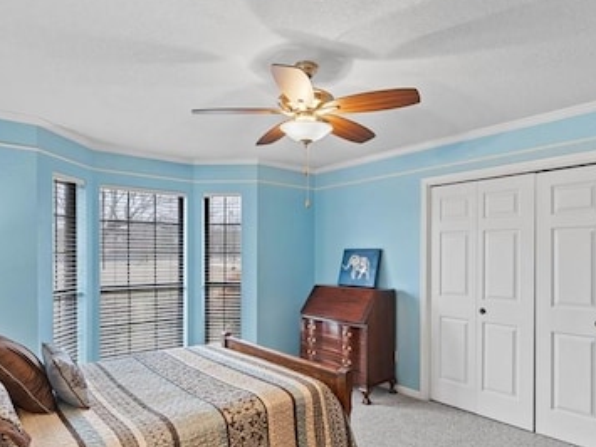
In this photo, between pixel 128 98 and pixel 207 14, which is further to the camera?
pixel 128 98

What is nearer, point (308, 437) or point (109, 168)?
point (308, 437)

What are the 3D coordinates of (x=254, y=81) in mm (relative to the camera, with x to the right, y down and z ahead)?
(-262, -839, 2726)

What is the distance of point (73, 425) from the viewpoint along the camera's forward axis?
1.82m

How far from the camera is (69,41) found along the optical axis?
227cm

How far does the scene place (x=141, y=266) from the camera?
4.70 meters

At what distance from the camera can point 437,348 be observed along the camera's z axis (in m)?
4.12

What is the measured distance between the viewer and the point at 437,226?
4.20m

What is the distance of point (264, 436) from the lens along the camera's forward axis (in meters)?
2.02

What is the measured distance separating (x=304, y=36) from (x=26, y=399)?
211 centimetres

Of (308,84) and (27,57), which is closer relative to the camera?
(308,84)

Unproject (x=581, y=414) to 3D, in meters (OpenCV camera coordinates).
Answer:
(2.07, 1.40, 3.18)

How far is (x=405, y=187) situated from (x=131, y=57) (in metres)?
2.86

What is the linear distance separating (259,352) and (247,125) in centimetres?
183

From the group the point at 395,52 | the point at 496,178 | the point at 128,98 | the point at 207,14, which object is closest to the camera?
the point at 207,14

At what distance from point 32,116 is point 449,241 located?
363 cm

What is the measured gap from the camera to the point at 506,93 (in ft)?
9.88

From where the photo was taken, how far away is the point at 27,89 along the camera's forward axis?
2.93 metres

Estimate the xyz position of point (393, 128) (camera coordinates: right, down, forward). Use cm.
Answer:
(81, -79, 384)

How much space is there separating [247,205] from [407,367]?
7.87ft

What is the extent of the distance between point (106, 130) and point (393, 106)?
2.61 metres

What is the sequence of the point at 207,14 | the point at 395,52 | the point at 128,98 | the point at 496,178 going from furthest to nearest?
the point at 496,178 → the point at 128,98 → the point at 395,52 → the point at 207,14

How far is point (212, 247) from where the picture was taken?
5057 mm
